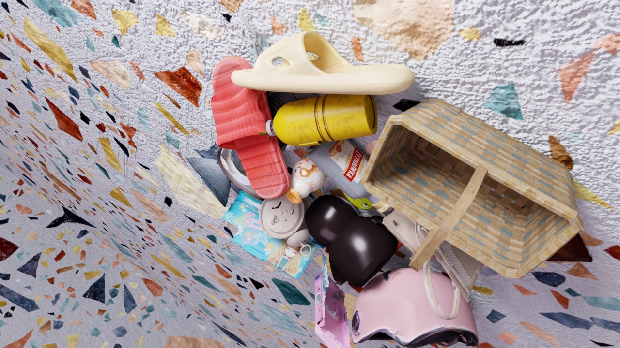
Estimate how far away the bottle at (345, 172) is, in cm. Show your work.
Edge pixels: (325, 142), (390, 211)
Real size parallel to the image plane ~ 16.2 cm
Apparent size = sqrt((390 - 325)**2 + (211 - 142)**2) = 95 px
Focal length ~ 440 px
Distance = focal length * real size / apparent size = 440 * 16.2 / 95 = 75.0 cm
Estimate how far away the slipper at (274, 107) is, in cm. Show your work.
Edge pixels: (296, 92), (242, 174)
Real size parallel to the image plane ~ 17.1 cm
Apparent size = sqrt((296 - 242)**2 + (174 - 92)**2) = 98 px
Distance = focal length * real size / apparent size = 440 * 17.1 / 98 = 76.8 cm
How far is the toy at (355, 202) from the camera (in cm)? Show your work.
Edge pixels: (343, 196), (373, 205)
Real size parallel to the image plane ~ 5.7 cm
Apparent size = sqrt((373 - 343)**2 + (205 - 196)**2) = 31 px
Distance = focal length * real size / apparent size = 440 * 5.7 / 31 = 80.9 cm
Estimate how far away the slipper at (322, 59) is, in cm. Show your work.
Edge pixels: (231, 73), (414, 80)
Real size parallel to the image plane ~ 25.0 cm
Apparent size = sqrt((414 - 231)**2 + (80 - 73)**2) = 183 px
Distance = focal length * real size / apparent size = 440 * 25.0 / 183 = 60.1 cm
